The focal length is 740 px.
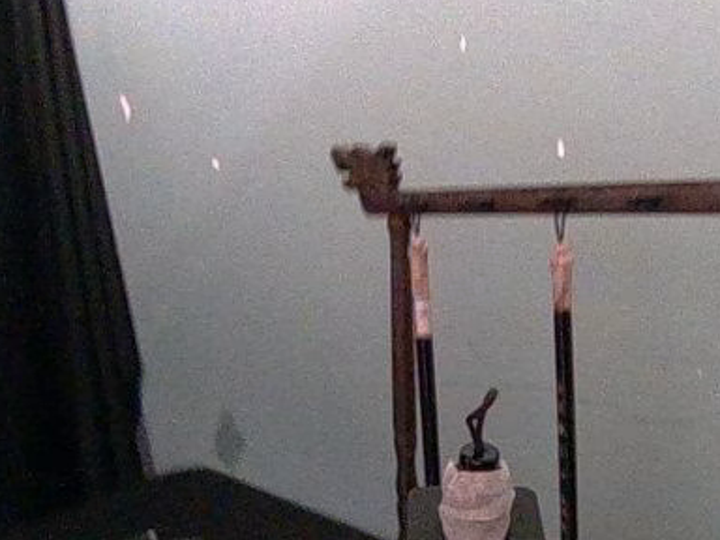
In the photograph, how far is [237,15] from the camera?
74.2 cm

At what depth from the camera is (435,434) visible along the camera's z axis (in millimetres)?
387

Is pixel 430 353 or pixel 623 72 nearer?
pixel 430 353

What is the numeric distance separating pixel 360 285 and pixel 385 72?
0.629 feet

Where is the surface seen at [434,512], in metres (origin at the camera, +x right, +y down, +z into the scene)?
(0.015, 0.048, 0.144)

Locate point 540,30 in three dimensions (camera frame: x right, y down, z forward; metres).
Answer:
(0.126, -0.166, 0.501)

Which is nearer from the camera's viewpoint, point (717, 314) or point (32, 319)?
point (717, 314)

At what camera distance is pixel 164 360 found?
38.34 inches

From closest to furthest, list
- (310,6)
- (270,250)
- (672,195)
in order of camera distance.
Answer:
1. (672,195)
2. (310,6)
3. (270,250)

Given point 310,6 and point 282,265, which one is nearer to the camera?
point 310,6

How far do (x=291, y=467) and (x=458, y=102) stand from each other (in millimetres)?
448

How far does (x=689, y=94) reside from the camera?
1.422ft

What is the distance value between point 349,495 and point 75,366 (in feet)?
1.431

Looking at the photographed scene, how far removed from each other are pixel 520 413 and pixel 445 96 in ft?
0.836

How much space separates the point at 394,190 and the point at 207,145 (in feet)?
1.546

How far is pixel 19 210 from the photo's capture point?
967mm

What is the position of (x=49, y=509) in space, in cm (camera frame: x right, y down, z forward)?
(-40.1, 31.2, 100.2)

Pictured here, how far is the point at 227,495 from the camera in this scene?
0.840m

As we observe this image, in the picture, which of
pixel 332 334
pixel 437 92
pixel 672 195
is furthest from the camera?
pixel 332 334

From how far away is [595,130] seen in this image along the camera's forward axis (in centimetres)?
48.3

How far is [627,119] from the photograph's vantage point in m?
0.466

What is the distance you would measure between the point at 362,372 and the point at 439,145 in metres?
0.234

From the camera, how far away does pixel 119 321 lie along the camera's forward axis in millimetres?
1004
